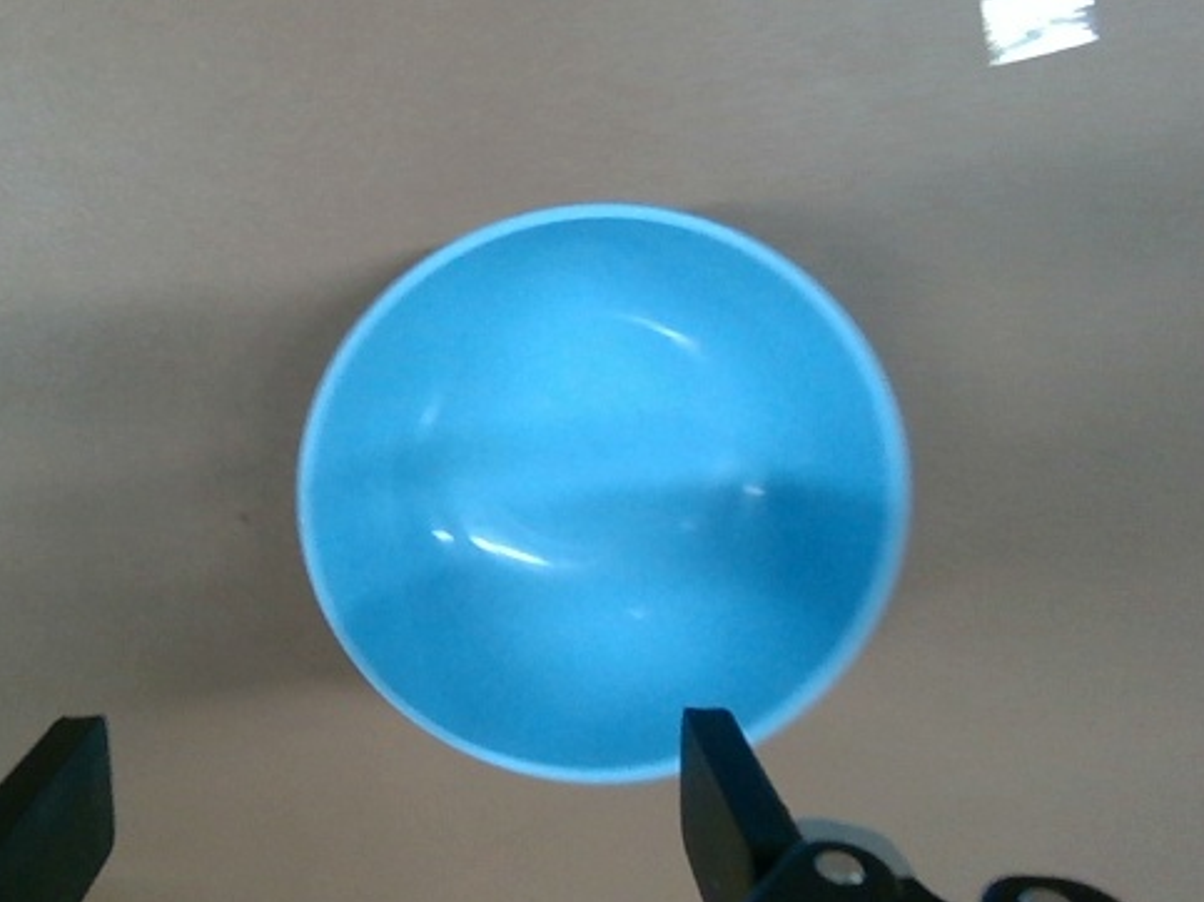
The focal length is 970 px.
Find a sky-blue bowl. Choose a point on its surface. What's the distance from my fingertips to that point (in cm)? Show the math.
Where the fingertips would meet: at (400, 732), depth ≈ 16.4 cm
Sky-blue bowl: at (606, 454), depth ≈ 26.0 cm
Forward = object depth − fingertip depth = 26.0 − 16.4 = 9.6 cm
Right of the fingertips ≈ 4.9 cm
Down from the fingertips ≈ -3.9 cm
Straight-line distance = √(forward² + right² + down²) = √(9.6² + 4.9² + (-3.9)²) = 11.5 cm
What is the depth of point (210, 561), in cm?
28.1
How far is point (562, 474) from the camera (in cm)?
26.1
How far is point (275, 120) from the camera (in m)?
0.26
